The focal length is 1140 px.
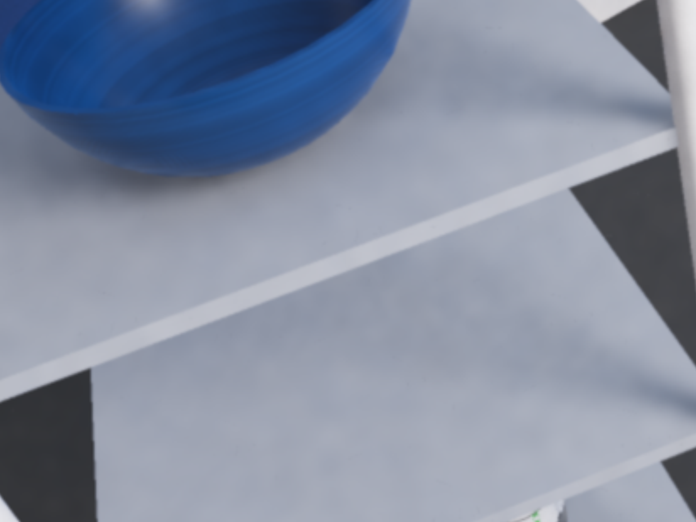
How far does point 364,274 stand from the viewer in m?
0.631

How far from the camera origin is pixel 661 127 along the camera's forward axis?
0.390 m

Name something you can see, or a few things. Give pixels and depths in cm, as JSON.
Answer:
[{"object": "bowl", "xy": [218, 31], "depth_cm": 51.3}]

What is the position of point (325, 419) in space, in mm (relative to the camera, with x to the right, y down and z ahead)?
(-11, 76, 553)

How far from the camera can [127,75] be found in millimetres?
497

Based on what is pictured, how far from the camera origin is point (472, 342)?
1.850ft

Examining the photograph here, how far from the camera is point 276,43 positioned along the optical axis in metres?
0.507

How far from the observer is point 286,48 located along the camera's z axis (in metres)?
0.504

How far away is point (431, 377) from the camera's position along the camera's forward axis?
0.553m

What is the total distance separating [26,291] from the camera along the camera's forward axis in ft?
1.396

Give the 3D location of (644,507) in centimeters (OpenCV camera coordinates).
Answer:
(16.9, 14.1, 64.4)
